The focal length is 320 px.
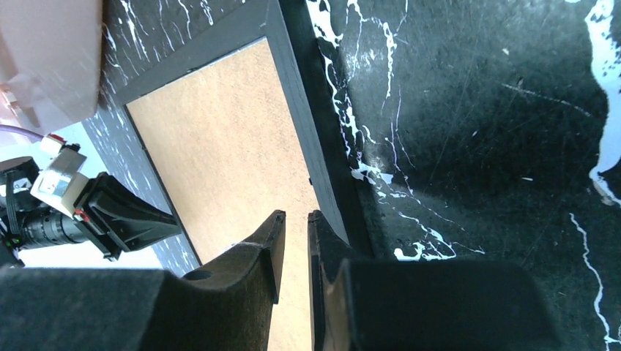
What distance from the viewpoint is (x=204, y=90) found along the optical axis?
0.709 ft

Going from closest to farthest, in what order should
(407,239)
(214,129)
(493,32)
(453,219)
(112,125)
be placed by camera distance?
(493,32) < (453,219) < (407,239) < (214,129) < (112,125)

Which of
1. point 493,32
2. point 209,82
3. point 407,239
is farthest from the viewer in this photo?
point 209,82

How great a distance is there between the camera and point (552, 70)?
0.283ft

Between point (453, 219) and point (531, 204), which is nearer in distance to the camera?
point (531, 204)

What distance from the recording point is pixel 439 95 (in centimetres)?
11.2

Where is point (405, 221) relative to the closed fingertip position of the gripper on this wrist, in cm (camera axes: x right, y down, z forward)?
(5.2, 0.2, 0.0)

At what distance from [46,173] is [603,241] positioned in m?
0.448

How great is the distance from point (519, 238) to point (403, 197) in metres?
0.047

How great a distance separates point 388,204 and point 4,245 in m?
0.456

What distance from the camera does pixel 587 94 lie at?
0.273ft

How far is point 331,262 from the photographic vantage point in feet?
0.268

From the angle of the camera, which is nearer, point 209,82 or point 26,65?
point 209,82

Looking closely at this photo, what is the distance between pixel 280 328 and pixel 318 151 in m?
0.243

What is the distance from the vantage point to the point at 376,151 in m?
0.144

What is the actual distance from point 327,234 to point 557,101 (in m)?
0.078

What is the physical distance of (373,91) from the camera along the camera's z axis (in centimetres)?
13.0

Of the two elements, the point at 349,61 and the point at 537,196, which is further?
the point at 349,61

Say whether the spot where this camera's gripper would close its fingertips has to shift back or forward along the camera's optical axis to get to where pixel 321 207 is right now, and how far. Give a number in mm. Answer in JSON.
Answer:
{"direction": "forward", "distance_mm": 22}

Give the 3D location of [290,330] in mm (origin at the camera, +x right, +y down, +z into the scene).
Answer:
(-20, 147, 305)

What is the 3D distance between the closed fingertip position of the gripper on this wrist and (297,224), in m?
0.057

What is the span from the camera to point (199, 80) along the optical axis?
214 millimetres

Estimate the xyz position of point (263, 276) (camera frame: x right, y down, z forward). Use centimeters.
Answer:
(-1.2, 2.5, 8.2)

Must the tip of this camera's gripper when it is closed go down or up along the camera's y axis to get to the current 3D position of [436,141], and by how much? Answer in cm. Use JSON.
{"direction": "up", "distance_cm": 3.2}

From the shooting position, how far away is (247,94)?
0.181 m

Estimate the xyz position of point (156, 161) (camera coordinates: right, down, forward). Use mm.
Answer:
(-188, -21, 384)

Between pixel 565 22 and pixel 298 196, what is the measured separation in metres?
0.141
